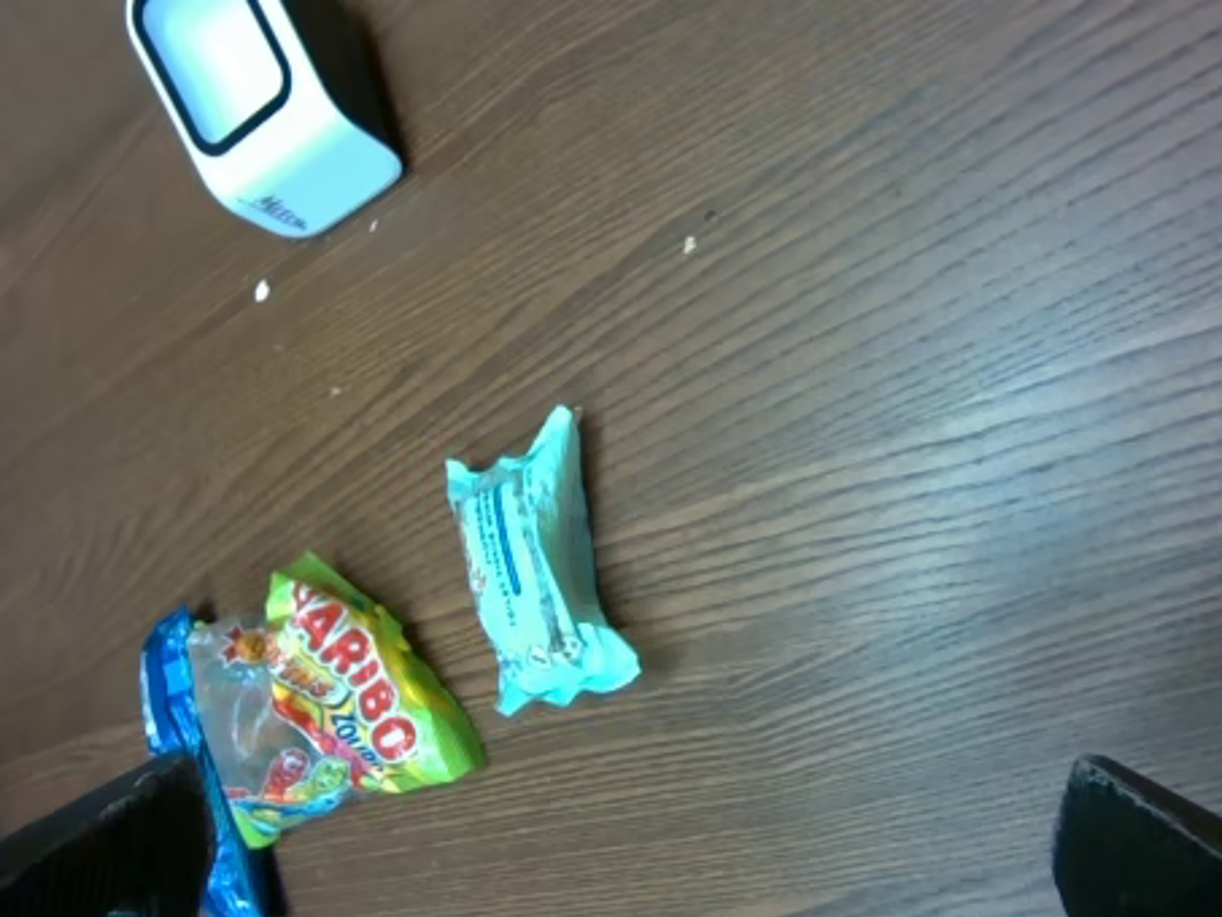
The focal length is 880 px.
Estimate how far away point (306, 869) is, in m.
0.480
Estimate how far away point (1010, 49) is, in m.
0.316
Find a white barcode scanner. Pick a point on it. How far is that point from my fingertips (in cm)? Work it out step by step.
Where the fingertips would meet: pixel (626, 803), depth ≈ 9.5 cm
White barcode scanner: pixel (263, 71), depth ≈ 40.7 cm
Ahead = object depth - fingertip depth = 40.7 - 9.5 = 31.2 cm
Right of the fingertips ≈ -17.1 cm
Down from the fingertips ≈ -22.7 cm
Straight-line distance = sqrt(ahead^2 + right^2 + down^2) = sqrt(31.2^2 + (-17.1)^2 + (-22.7)^2) = 42.2 cm
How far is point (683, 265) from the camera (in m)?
0.377
